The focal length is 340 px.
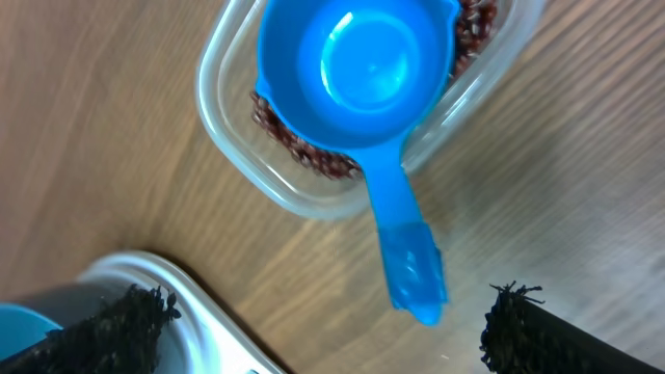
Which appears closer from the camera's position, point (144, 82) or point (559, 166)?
point (559, 166)

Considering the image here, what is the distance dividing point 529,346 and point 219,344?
25.8 centimetres

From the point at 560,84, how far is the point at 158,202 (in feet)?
1.00

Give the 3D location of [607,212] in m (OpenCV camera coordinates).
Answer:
(0.164, 0.016, 0.197)

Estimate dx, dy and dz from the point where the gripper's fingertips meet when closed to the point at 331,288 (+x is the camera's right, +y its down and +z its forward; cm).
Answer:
(0.2, 4.5, 16.5)

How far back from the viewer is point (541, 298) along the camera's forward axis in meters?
0.22

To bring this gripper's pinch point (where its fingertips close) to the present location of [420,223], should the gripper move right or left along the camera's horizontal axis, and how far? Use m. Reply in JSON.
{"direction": "right", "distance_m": 0.041}

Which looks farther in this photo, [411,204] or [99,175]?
[99,175]

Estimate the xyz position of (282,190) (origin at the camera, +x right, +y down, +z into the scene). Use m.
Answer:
(-0.024, 0.003, 0.173)

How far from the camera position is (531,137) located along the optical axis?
20.0 cm

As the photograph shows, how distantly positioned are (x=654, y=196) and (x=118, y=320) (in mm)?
259

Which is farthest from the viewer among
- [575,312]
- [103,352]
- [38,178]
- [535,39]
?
[38,178]

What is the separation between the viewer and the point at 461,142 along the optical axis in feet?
0.69

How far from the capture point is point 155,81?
0.27m

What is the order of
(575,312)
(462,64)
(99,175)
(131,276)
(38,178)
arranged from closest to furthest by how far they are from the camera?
(462,64) < (575,312) < (131,276) < (99,175) < (38,178)

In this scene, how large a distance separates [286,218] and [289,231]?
10mm

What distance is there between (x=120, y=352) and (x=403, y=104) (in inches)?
6.02

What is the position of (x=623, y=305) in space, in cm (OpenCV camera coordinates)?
(18.1, 7.4, 20.5)

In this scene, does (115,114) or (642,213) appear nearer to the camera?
(642,213)

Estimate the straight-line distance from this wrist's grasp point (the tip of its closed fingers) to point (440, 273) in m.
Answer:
0.08

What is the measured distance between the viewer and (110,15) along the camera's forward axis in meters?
0.27

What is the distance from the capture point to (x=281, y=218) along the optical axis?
26.0cm

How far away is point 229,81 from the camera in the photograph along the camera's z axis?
0.18 meters

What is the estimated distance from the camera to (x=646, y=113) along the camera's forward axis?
18.2 centimetres

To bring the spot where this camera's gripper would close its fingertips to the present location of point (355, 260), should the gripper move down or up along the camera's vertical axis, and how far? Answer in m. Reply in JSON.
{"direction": "down", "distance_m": 0.021}

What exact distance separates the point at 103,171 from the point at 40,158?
78mm

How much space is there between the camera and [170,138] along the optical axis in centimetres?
27.3
